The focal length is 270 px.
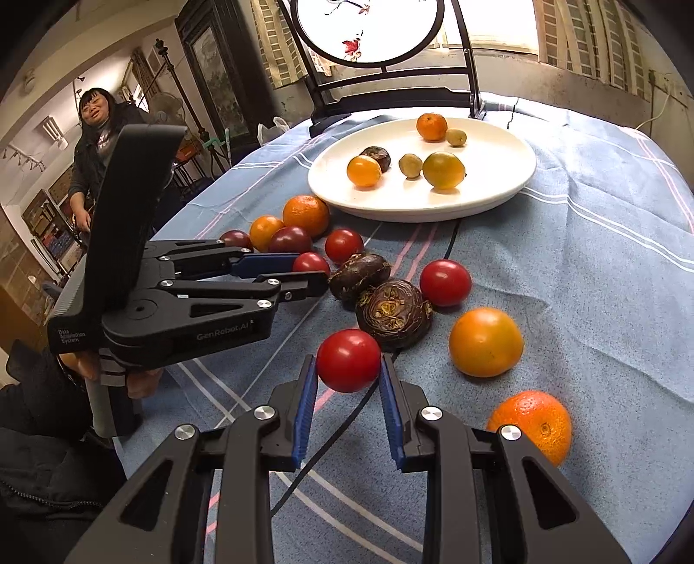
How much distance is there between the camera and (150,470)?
44 millimetres

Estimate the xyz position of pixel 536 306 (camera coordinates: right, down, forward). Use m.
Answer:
(0.112, 0.007, 0.131)

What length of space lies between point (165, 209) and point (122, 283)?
370.6cm

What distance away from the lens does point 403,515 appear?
0.094 m

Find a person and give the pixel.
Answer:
(102, 143)

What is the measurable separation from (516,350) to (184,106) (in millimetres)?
2559

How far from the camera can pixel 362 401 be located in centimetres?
14.2

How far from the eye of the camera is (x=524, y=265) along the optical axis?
0.533ft

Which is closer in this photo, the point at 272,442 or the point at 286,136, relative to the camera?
the point at 272,442

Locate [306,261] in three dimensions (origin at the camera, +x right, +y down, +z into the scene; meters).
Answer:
(-0.031, -0.024, 0.190)

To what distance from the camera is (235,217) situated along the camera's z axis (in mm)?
315

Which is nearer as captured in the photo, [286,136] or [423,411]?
[423,411]

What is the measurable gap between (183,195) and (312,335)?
356.7 cm

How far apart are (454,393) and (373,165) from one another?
228 mm

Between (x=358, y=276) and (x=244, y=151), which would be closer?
(x=358, y=276)

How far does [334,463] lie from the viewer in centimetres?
11.9

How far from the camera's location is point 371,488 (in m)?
0.108

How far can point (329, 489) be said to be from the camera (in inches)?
4.32
